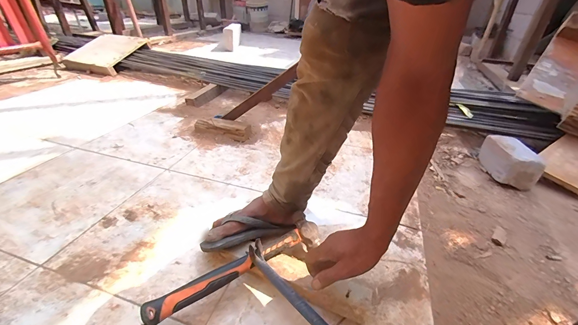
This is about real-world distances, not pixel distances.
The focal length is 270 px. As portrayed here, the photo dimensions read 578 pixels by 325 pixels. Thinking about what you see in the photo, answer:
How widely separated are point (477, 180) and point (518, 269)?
0.37 meters

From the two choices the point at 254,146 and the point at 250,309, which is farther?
the point at 254,146

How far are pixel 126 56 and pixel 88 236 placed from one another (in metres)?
1.54

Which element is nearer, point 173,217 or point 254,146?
point 173,217

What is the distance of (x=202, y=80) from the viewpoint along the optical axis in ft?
5.35

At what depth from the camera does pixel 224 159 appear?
96.6cm

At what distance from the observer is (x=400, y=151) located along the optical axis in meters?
0.34

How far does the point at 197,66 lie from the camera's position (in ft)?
5.49

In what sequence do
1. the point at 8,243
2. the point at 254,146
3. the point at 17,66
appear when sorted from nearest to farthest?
1. the point at 8,243
2. the point at 254,146
3. the point at 17,66

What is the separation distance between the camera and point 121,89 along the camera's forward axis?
148.2 cm

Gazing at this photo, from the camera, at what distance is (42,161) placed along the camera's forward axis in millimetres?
870

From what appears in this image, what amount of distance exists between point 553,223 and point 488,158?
10.58 inches

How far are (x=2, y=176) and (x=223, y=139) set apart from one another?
0.68m

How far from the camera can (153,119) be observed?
120.4 centimetres

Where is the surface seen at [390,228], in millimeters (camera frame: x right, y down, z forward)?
(153, 100, 406)

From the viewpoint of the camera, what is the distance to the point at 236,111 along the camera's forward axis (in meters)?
1.07

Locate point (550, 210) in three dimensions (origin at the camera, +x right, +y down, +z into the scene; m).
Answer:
(0.777, 0.141, 0.797)

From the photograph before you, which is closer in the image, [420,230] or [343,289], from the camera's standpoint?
[343,289]

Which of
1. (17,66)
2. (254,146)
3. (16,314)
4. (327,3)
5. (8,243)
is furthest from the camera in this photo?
(17,66)

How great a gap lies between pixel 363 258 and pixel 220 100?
1.25 meters

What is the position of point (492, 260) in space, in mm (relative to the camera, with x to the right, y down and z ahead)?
(483, 233, 638)

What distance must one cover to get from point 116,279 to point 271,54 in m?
2.42

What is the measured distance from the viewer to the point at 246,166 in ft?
3.06
